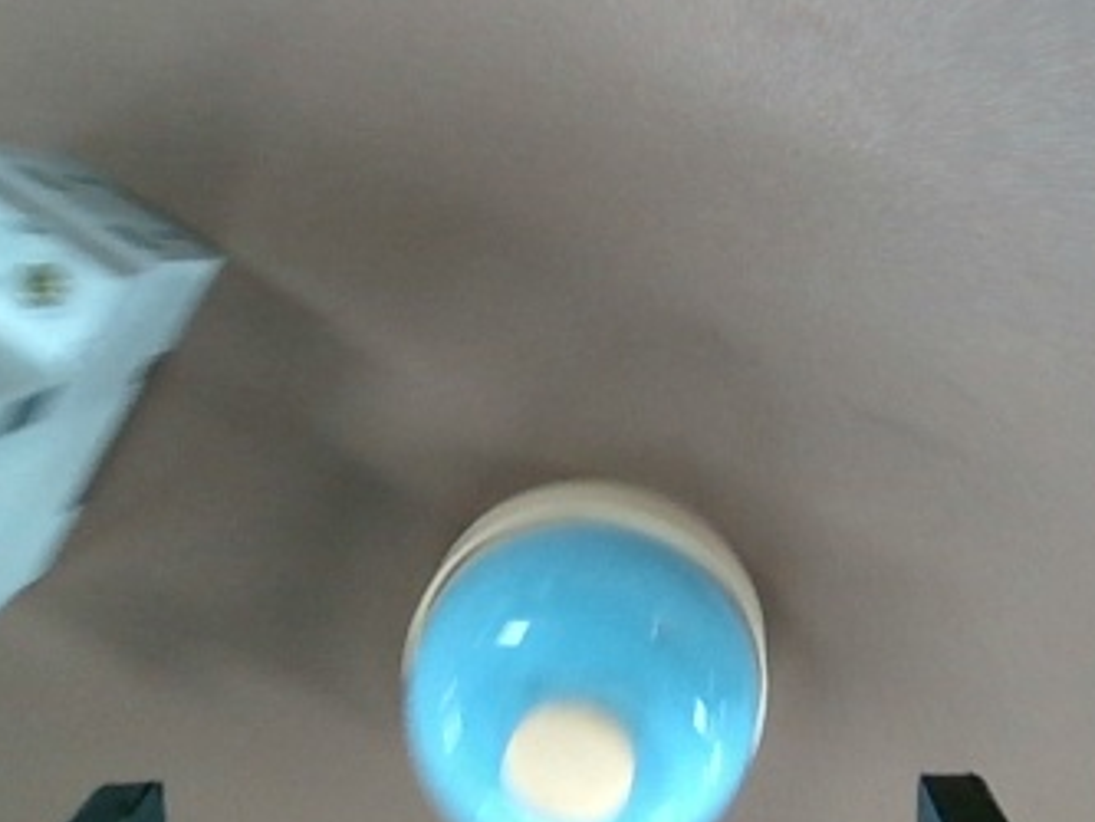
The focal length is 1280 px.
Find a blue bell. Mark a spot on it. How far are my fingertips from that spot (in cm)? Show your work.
Where the fingertips would meet: pixel (541, 800), depth ≈ 16.4 cm
Blue bell: pixel (580, 682), depth ≈ 19.3 cm
Ahead = object depth - fingertip depth = 19.3 - 16.4 = 2.9 cm
Right of the fingertips ≈ 0.4 cm
Down from the fingertips ≈ -0.7 cm
Distance = sqrt(ahead^2 + right^2 + down^2) = sqrt(2.9^2 + 0.4^2 + (-0.7)^2) = 3.0 cm
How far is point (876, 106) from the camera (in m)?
0.211
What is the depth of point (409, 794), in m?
0.241
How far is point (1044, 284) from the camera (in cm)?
21.5
